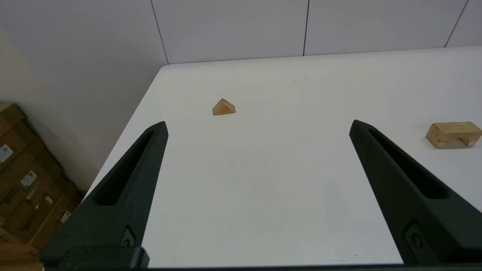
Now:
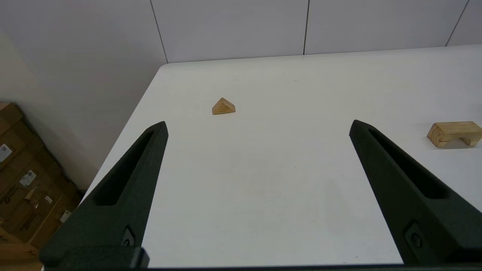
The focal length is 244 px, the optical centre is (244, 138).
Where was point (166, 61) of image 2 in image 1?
[167, 62]
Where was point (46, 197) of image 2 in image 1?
[46, 197]
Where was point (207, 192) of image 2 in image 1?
[207, 193]
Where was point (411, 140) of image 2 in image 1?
[410, 140]
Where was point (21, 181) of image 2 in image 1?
[22, 182]
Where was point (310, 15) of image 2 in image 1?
[310, 16]
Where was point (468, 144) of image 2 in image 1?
[467, 144]
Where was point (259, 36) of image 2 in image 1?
[259, 37]
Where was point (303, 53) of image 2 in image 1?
[303, 54]
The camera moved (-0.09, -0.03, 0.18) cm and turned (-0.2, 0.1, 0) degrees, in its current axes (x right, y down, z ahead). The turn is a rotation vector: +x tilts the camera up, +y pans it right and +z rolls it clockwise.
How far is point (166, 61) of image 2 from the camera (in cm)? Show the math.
Same point in image 1: (167, 62)
Lens distortion: small
With the camera's turn undone = (167, 62) rotated by (0.2, -0.1, 0) degrees = (166, 61)
Parallax in x = 166 - 166 = 0 px, too small to triangulate
Depth ≈ 71.5 cm
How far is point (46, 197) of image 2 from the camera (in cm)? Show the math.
Same point in image 1: (46, 197)
Lens distortion: small
With the camera's turn undone = (46, 197) rotated by (0.2, -0.1, 0) degrees = (45, 196)
Parallax in x = 45 - 46 = -1 px, too small to triangulate
Depth ≈ 101.3 cm
